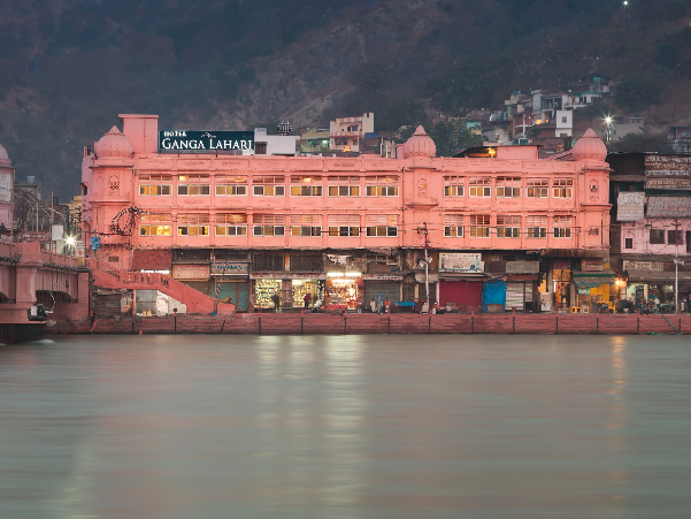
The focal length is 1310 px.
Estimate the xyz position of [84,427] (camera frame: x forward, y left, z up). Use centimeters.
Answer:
(3832, 759, -488)

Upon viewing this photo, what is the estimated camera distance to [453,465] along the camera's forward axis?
100ft

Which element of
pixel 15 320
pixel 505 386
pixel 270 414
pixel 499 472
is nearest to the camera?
pixel 499 472

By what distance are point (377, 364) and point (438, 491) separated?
37733 mm

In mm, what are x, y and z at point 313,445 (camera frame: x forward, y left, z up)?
(34978, 855, -4956)

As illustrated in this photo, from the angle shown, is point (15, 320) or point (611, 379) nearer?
point (611, 379)

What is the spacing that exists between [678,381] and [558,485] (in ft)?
93.7

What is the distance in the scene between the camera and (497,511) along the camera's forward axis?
24.6 metres

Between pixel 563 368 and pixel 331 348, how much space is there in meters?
20.0

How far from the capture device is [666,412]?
43.0 m

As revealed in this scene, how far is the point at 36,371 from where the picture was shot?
5966 centimetres

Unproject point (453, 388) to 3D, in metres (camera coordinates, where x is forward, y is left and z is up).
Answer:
(50.92, -4.20, -5.00)

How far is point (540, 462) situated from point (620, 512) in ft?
21.8

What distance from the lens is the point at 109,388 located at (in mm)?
50937

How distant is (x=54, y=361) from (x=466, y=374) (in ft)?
70.1

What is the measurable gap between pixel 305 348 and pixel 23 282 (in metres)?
16.9

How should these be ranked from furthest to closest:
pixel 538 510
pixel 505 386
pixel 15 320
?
pixel 15 320, pixel 505 386, pixel 538 510

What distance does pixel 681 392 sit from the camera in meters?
49.8

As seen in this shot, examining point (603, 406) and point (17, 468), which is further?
point (603, 406)

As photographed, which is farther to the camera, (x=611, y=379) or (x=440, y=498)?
(x=611, y=379)

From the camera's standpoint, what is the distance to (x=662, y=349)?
78.3 meters

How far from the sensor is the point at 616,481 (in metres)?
28.6

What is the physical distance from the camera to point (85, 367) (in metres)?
61.6
